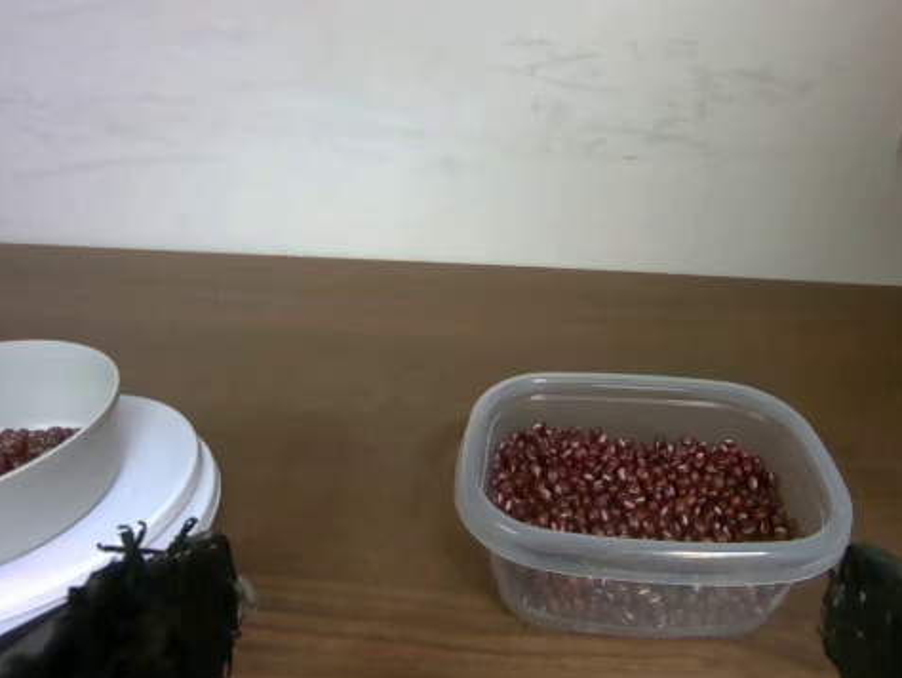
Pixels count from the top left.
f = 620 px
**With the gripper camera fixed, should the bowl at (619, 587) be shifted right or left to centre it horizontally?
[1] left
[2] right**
1

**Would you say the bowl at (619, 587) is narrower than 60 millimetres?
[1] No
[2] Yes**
1

